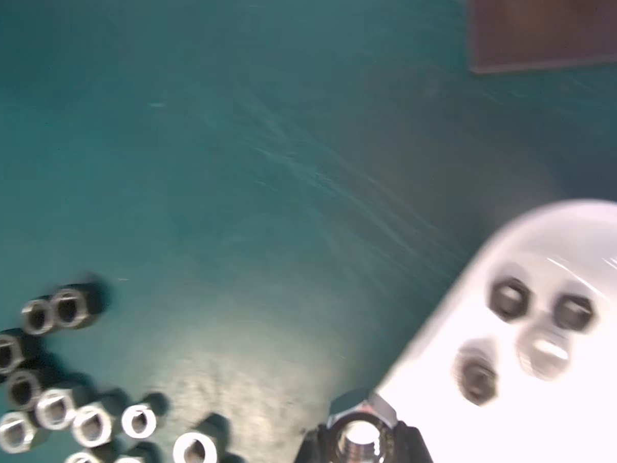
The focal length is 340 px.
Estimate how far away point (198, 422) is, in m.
0.210
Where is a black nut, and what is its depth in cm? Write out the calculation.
Pixel: (509, 298)
Edge pixels: (505, 320), (514, 277)
Span in pixels = sqrt((514 - 505)^2 + (320 - 277)^2) = 44 px
Actual span ≈ 2.3 cm
Depth = focal length * actual span / span in pixels = 340 * 2.3 / 44 = 17.8 cm
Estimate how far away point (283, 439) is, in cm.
20.4
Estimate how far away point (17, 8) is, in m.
0.234
